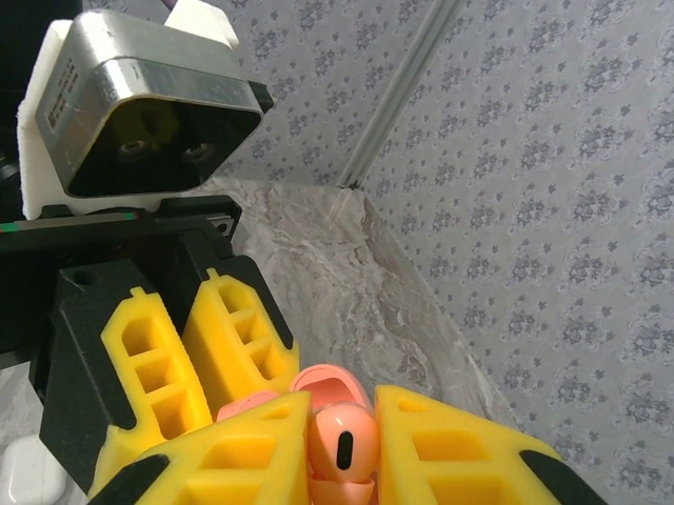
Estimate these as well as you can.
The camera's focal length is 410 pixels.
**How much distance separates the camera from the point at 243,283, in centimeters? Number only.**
14.8

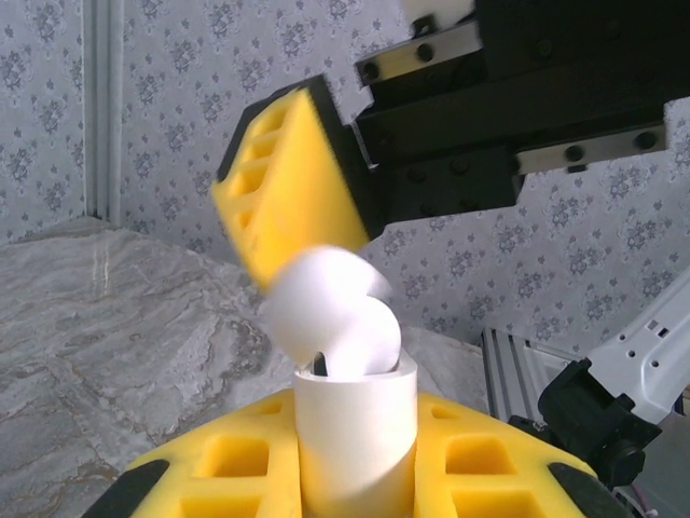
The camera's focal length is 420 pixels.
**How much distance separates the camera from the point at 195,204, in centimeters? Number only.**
77.7

